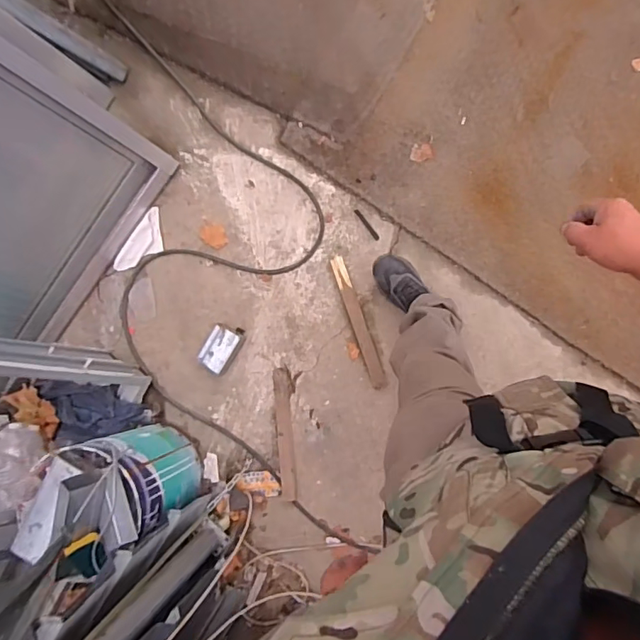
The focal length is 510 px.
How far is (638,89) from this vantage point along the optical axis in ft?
4.189

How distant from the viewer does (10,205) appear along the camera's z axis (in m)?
1.825

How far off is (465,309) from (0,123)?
65.59 inches

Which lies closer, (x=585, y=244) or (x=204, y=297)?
(x=585, y=244)

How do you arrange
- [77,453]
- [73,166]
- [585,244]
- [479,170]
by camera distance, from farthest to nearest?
[73,166]
[479,170]
[77,453]
[585,244]

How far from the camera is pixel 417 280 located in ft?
4.195

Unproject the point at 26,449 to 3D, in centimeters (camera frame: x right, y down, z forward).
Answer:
(-82.9, 36.9, 150.7)

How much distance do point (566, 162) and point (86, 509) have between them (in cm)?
144.1

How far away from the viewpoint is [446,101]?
4.429 ft

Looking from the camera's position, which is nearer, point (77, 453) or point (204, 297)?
point (77, 453)

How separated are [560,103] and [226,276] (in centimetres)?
102.9

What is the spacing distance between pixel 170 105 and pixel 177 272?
480 mm

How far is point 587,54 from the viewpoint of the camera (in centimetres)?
128.6

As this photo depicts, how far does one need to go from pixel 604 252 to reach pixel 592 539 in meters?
0.357

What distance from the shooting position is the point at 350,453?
4.640 feet

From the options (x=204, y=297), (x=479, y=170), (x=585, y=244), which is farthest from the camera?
(x=204, y=297)

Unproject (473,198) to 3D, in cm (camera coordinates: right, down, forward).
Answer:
(42.1, -33.0, 135.4)

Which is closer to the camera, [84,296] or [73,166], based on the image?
[84,296]

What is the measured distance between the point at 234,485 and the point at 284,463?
0.155m

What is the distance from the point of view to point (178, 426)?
149.7 centimetres

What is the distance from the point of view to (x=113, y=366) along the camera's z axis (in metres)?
1.389

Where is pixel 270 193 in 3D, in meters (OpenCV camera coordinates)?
(-0.137, -0.360, 1.455)

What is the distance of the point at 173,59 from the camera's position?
1.508m
